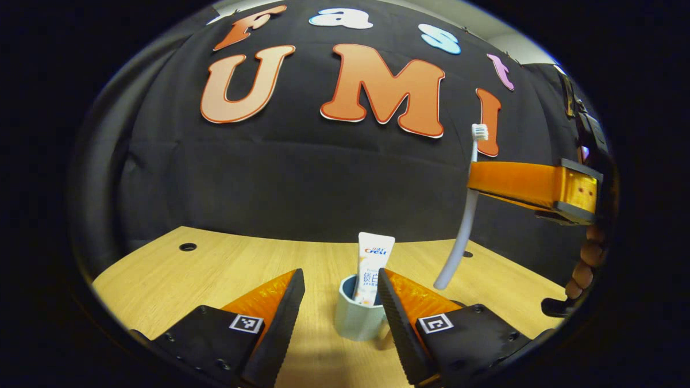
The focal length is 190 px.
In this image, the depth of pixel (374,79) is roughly 45.3 centimeters.
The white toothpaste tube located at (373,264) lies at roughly 20.8 centimeters from the camera.
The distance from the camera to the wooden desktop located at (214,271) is 30.4 centimeters.
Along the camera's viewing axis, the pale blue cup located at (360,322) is 17.8 centimeters out.
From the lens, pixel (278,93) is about 43.8 centimeters away.
